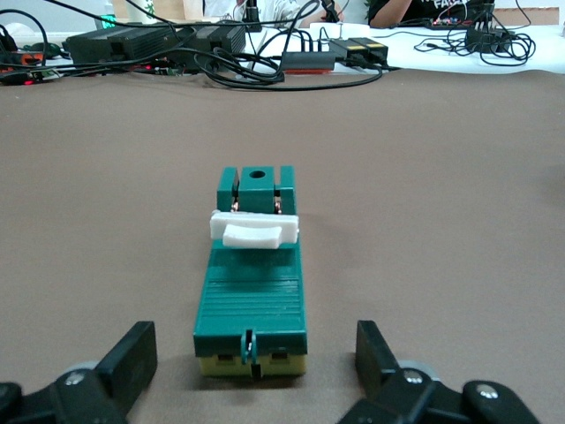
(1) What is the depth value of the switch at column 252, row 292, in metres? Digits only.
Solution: 0.142
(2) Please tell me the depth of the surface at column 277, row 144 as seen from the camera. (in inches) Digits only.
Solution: 13.4
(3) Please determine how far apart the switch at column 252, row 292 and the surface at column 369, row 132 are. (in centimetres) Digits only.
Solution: 27.2
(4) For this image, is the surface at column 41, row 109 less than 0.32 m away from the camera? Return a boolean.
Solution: False
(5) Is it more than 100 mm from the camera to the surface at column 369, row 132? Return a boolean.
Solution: True
